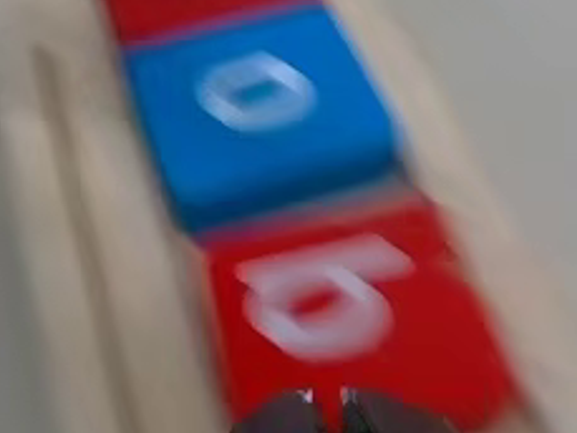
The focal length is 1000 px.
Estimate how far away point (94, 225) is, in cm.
13.3
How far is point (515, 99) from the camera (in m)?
0.143
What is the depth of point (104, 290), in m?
0.126
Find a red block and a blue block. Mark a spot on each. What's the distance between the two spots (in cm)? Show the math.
Red block: pixel (351, 303), depth ≈ 11.4 cm
Blue block: pixel (268, 119), depth ≈ 13.3 cm
Difference in the image plane ≈ 2.6 cm
Depth difference = 13.3 - 11.4 = 1.9 cm
Total distance = √(difference in the image plane² + depth difference²) = √(2.6² + 1.9²) = 3.2 cm
